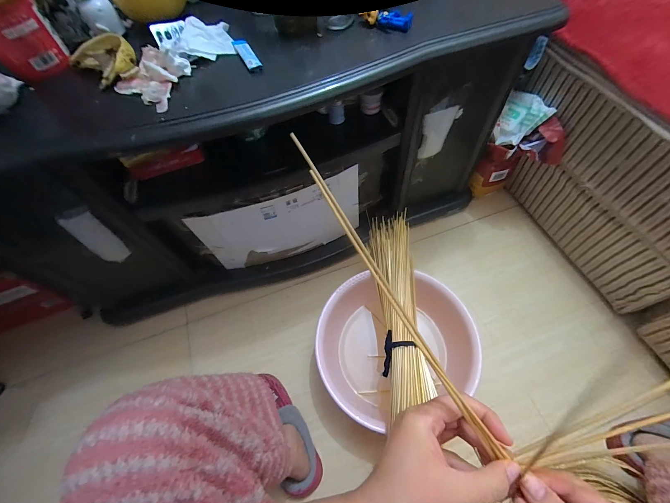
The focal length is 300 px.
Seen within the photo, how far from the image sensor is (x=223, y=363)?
0.782 m

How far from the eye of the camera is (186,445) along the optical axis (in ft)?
0.994

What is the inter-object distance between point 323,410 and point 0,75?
85.5cm

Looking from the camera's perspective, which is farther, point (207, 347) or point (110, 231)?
point (207, 347)

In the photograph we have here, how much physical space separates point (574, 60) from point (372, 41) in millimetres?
489

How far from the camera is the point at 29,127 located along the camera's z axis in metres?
0.473

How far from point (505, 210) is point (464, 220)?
0.463 ft

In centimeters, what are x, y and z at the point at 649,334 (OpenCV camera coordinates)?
(75.3, 20.0, 70.5)

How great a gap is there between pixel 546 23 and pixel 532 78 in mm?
297

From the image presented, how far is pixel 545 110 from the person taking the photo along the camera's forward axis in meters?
0.731

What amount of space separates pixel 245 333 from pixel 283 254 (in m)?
0.246

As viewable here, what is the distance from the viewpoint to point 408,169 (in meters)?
0.746

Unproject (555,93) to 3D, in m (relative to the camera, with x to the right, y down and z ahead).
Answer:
(0.541, -0.387, 0.722)

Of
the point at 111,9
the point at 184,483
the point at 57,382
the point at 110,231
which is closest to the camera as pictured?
the point at 184,483

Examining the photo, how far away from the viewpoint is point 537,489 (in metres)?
0.221

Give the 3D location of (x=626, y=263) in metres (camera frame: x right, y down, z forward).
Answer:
(0.679, 0.027, 0.688)

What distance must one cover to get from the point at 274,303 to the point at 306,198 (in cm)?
34.2

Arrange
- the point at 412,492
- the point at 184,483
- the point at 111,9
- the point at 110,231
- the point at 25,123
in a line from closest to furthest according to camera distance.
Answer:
the point at 412,492, the point at 184,483, the point at 25,123, the point at 111,9, the point at 110,231

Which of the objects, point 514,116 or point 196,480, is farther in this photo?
point 514,116

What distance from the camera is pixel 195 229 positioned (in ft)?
2.197

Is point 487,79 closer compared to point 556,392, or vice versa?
point 487,79

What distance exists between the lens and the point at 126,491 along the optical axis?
269mm

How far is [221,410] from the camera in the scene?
367 millimetres
